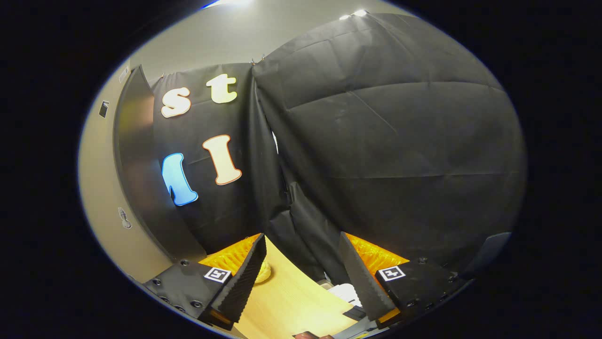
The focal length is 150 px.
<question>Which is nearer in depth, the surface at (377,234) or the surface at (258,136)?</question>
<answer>The surface at (377,234)</answer>
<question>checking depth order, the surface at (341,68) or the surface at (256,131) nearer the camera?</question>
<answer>The surface at (341,68)</answer>
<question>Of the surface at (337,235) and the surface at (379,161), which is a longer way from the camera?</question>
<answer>The surface at (337,235)</answer>
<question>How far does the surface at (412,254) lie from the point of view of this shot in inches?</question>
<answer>17 in</answer>
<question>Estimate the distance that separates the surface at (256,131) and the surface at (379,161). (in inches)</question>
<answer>28 in</answer>
